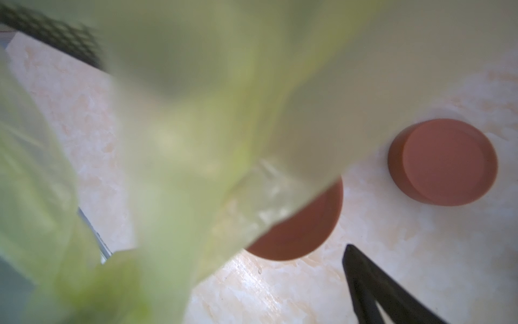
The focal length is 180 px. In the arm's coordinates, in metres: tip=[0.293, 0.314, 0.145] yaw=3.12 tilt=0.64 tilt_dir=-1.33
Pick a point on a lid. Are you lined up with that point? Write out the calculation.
Lid: at (443, 163)
Where the gripper would land, going straight down: (273, 216)
Gap right in the picture ≈ 0.169 m
Gap up in the picture ≈ 0.057 m
Picture right, in the arm's axes = (cos(yaw), sin(yaw)) = (cos(3.12), sin(3.12)) = (-1.000, 0.022)
Picture up, in the arm's axes = (-sin(yaw), cos(yaw)) = (-0.022, -1.000)
Move = gap right × picture right + gap up × picture up = 0.169 × (-1.000, 0.022) + 0.057 × (-0.022, -1.000) = (-0.170, -0.053) m
Target = tip + move = (0.293, 0.314) + (-0.170, -0.053) = (0.123, 0.261) m
Length of the move = √((-0.170)² + (-0.053)²) = 0.178 m
Lined up (within 0.02 m)? 0.178 ≥ 0.02, so no
